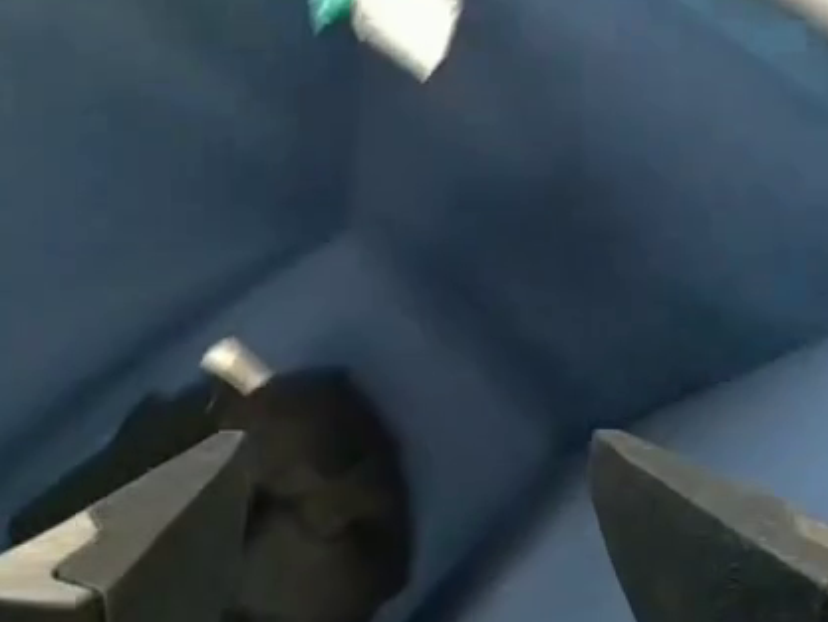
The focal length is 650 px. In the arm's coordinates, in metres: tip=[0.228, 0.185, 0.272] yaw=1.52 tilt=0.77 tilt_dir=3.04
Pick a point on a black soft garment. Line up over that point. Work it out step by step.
Black soft garment: pixel (302, 525)
Going straight down, the gripper lands at: (369, 579)
Gap right in the image ≈ -0.032 m
Gap up in the image ≈ 0.020 m
Image right, in the arm's axes = (cos(yaw), sin(yaw)) = (cos(1.52), sin(1.52)) = (0.051, 0.999)
Image up, in the arm's axes = (-sin(yaw), cos(yaw)) = (-0.999, 0.051)
Move = gap right × image right + gap up × image up = -0.032 × (0.051, 0.999) + 0.020 × (-0.999, 0.051) = (-0.022, -0.031) m
Target = tip + move = (0.228, 0.185) + (-0.022, -0.031) = (0.206, 0.154) m
Length of the move = √((-0.022)² + (-0.031)²) = 0.038 m
Lined up before the move (within 0.02 m)? 0.038 ≥ 0.02, so no
